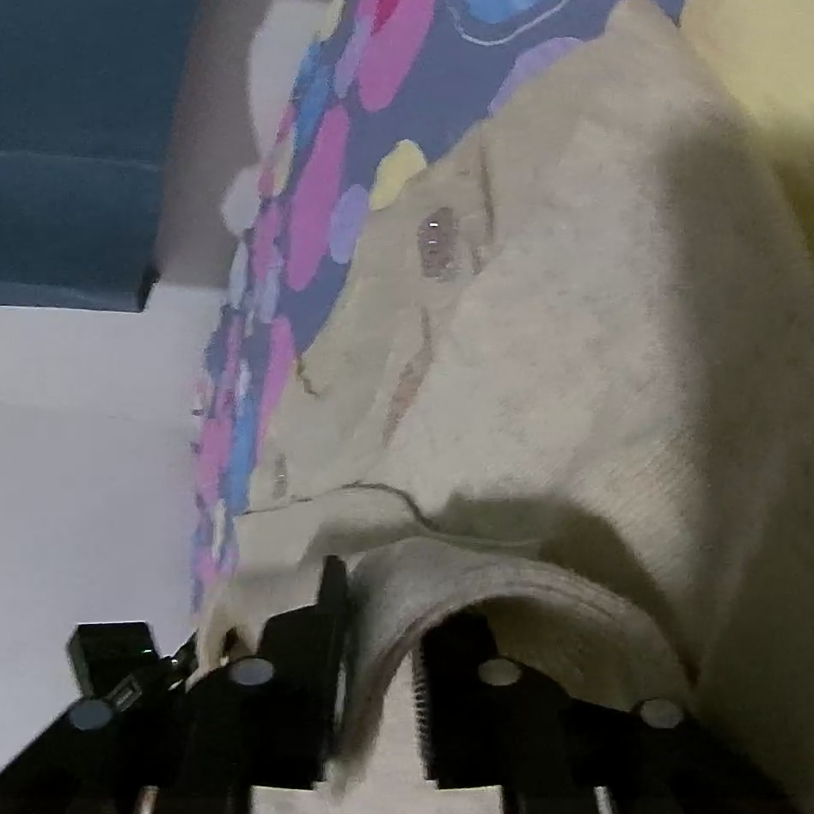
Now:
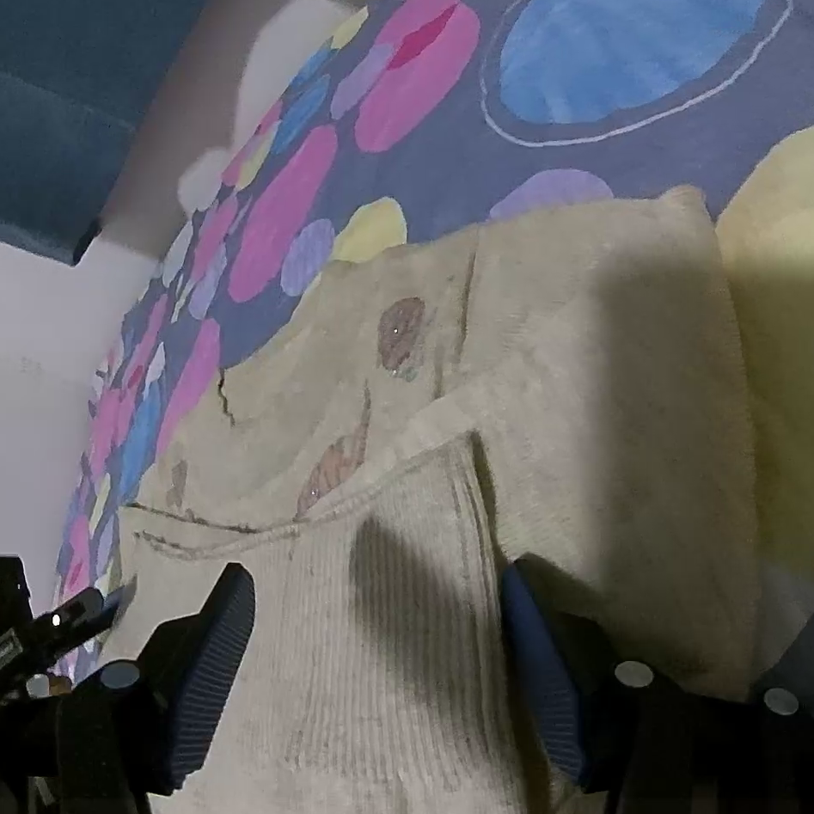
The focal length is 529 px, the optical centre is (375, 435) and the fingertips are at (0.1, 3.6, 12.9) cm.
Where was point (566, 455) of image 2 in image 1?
[608, 271]
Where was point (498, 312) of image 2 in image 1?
[513, 180]
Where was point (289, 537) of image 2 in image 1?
[380, 473]
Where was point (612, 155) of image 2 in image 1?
[574, 14]
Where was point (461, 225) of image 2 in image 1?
[466, 129]
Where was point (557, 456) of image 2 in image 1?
[599, 275]
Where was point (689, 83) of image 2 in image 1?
out of view
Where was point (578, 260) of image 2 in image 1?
[570, 101]
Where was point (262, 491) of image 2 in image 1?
[350, 443]
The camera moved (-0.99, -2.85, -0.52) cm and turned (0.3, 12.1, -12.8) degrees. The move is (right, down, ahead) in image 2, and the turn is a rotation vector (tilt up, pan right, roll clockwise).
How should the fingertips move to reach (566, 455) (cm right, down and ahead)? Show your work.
In image 1: (608, 271)
Lens distortion: too large to triangulate
Depth by eye: about 11.2 cm
Right of the camera: about 4.2 cm
Down from the camera: about 0.4 cm
From the fingertips = (right, down, depth) - fingertips = (4.2, 0.4, 11.2) - (0.1, 3.6, 12.9) = (4.1, -3.2, -1.7) cm
If I closed now, would that point be between the fingertips? no
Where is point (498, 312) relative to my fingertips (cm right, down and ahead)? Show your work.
In image 1: (513, 180)
Lens distortion: too large to triangulate
Depth by eye: about 14.8 cm
Right of the camera: about 3.6 cm
Down from the camera: about -3.6 cm
From the fingertips = (right, down, depth) - fingertips = (3.6, -3.6, 14.8) - (0.1, 3.6, 12.9) = (3.5, -7.2, 1.9) cm
If I closed now, would that point be between the fingertips? no
